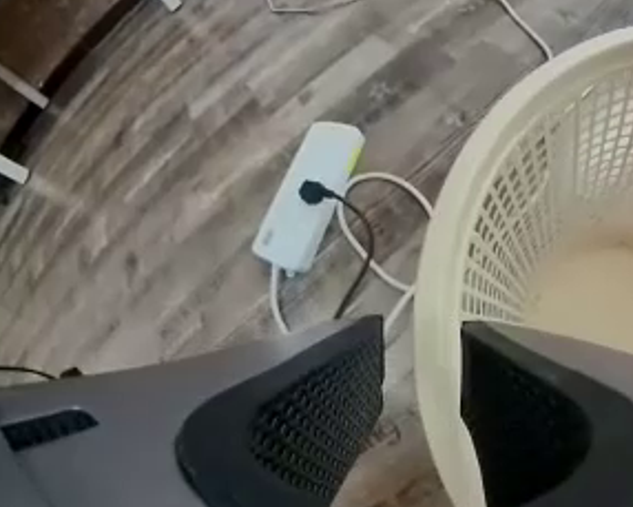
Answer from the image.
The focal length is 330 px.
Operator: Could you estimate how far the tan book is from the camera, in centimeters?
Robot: not visible
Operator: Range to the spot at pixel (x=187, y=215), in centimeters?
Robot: 66.2 cm
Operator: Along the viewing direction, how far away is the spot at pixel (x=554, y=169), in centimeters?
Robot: 14.9 cm
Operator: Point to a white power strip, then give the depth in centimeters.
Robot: (x=295, y=233), 47.5 cm
